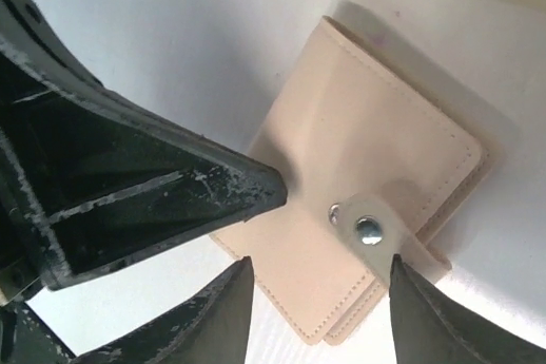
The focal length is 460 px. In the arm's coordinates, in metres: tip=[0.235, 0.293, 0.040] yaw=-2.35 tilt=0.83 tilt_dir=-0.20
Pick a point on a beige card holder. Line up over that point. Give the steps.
Beige card holder: pixel (369, 153)
Where the gripper would land: (351, 251)
Gap right in the image: about 0.007 m
Gap up in the image: about 0.036 m
Image right, in the arm's axes = (cos(yaw), sin(yaw)) = (cos(-2.35), sin(-2.35)) = (-0.703, -0.711)
Image up, in the arm's axes = (-sin(yaw), cos(yaw)) = (0.711, -0.703)
Move = gap right * image right + gap up * image up = 0.007 * (-0.703, -0.711) + 0.036 * (0.711, -0.703) = (0.021, -0.030) m
New position = tip + move = (0.235, 0.293) + (0.021, -0.030) = (0.256, 0.263) m
Length of the move = sqrt(0.021^2 + (-0.030)^2) = 0.037 m
Lined up before moving (within 0.02 m)? 0.037 >= 0.02, so no
